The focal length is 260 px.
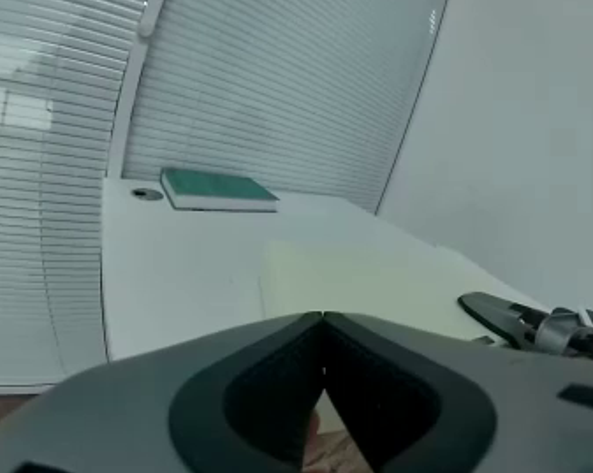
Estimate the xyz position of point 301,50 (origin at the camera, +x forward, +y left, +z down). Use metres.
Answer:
(0.657, -0.006, -0.544)

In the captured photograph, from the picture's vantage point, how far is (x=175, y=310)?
0.963 feet

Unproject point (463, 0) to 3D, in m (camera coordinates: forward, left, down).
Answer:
(0.782, -0.773, -1.073)

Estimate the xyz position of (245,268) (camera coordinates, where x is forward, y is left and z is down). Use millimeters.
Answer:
(415, 78, 50)

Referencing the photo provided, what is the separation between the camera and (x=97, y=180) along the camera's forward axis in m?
0.556

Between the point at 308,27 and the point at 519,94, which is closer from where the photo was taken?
the point at 308,27

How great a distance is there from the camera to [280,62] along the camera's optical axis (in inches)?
25.52

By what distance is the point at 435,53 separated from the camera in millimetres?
943

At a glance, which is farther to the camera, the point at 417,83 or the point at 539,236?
the point at 417,83

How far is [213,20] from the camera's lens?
0.500m

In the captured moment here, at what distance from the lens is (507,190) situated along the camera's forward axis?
2.826 ft

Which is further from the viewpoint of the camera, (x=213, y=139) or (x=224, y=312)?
(x=213, y=139)

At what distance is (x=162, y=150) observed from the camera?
2.024 ft

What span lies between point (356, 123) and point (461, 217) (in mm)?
604

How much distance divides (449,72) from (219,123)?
102.8 cm

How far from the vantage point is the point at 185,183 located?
0.579 metres

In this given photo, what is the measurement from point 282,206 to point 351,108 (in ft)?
1.536

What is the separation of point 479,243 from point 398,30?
944 mm

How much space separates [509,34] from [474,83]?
11.06 inches

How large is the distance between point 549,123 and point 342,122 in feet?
2.740

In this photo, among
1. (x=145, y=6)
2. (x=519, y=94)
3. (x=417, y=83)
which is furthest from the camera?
(x=417, y=83)

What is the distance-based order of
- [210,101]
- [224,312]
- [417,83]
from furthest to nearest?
[417,83], [210,101], [224,312]

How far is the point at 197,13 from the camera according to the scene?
18.65 inches
